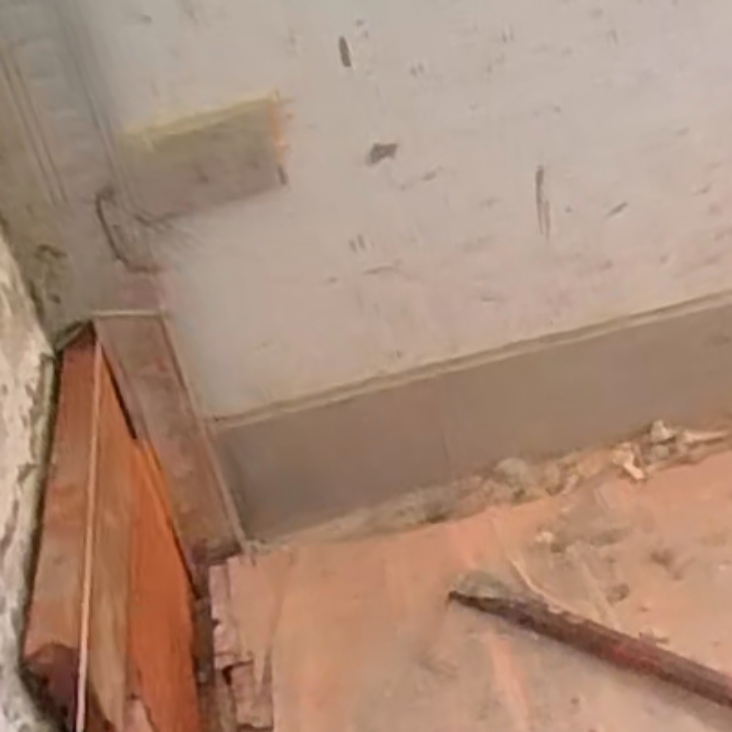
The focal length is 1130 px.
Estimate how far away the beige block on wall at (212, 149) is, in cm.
55.5
